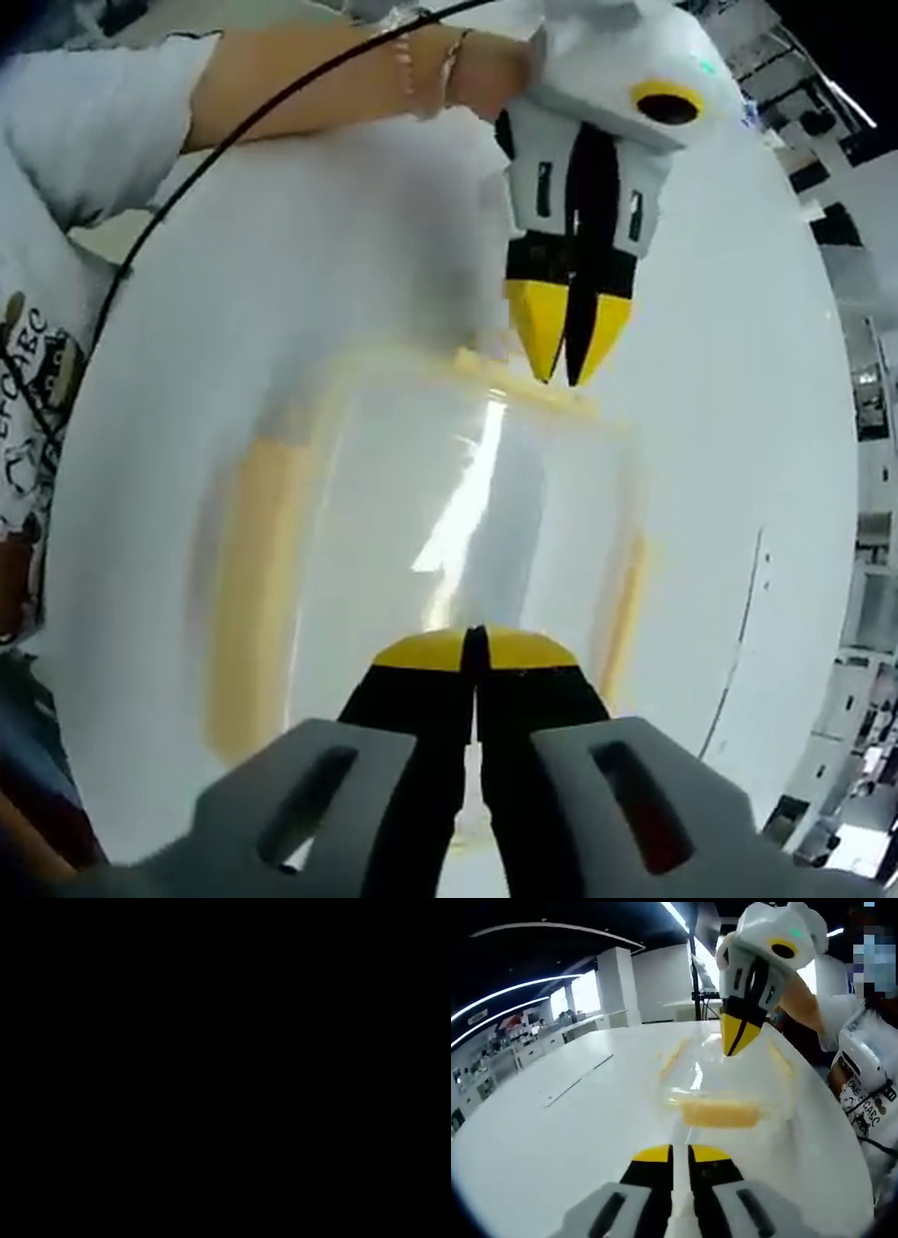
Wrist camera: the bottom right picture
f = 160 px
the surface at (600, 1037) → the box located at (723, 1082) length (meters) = 0.78
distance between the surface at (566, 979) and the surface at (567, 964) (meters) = 1.52
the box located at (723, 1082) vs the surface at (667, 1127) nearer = surface at (667, 1127)
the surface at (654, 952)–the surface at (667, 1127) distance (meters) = 5.48
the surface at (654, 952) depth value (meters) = 4.09
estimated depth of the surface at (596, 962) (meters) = 3.96
